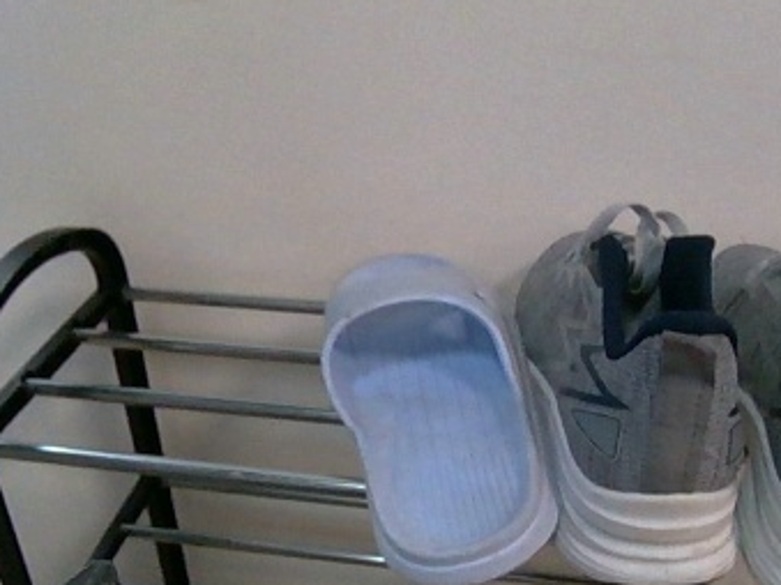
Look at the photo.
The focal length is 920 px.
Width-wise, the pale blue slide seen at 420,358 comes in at 8.4 cm.
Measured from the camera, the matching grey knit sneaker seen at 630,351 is 35.2 cm away.
